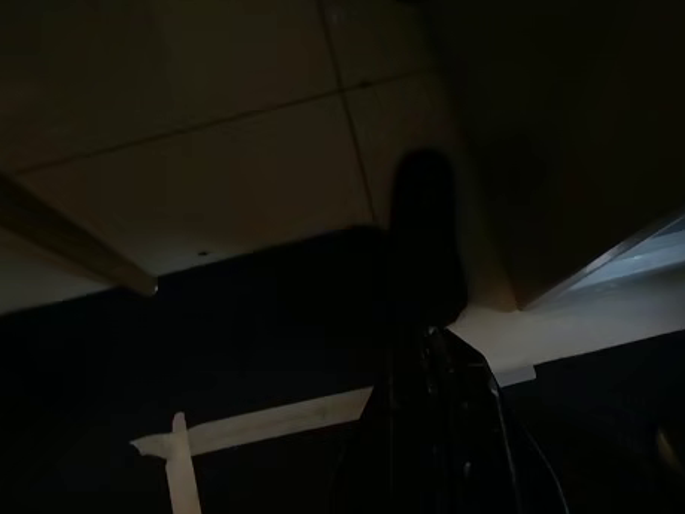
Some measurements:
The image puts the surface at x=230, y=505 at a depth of 0.613 m.
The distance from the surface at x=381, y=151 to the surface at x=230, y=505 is 0.412 m.
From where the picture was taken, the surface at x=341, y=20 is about 0.717 m away.
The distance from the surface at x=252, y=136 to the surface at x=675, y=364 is 0.522 m.
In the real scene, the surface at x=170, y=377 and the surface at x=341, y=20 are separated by 0.453 m, point to point.
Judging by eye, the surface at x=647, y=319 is 0.610 m from the camera.
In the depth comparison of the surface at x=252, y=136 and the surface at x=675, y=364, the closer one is the surface at x=675, y=364.
